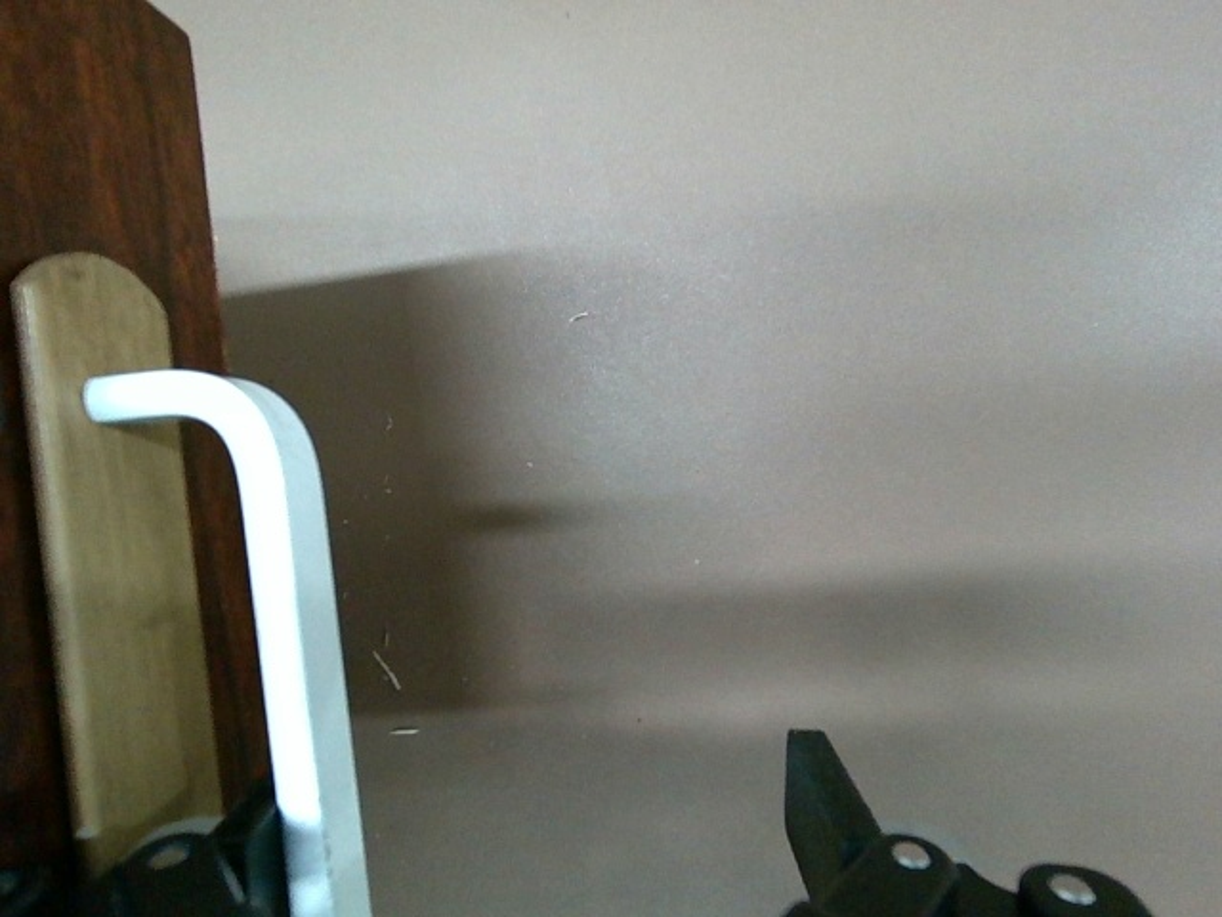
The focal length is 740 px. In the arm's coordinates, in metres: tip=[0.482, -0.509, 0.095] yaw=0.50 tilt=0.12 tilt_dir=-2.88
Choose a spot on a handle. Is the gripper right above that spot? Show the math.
Handle: pixel (294, 614)
Going straight down, the gripper lands at: (622, 622)
Offset right in the picture: about -0.032 m
Offset up in the picture: about 0.043 m
Picture right, in the arm's axes = (cos(yaw), sin(yaw)) = (cos(0.50), sin(0.50)) = (0.878, 0.479)
Picture up, in the arm's axes = (-sin(yaw), cos(yaw)) = (-0.479, 0.878)
Move = offset right * picture right + offset up * picture up = -0.032 * (0.878, 0.479) + 0.043 * (-0.479, 0.878) = (-0.049, 0.022) m
Target = tip + move = (0.482, -0.509) + (-0.049, 0.022) = (0.433, -0.487) m
Length of the move = sqrt((-0.049)^2 + 0.022^2) = 0.054 m
Lined up (within 0.02 m)? 0.054 >= 0.02, so no
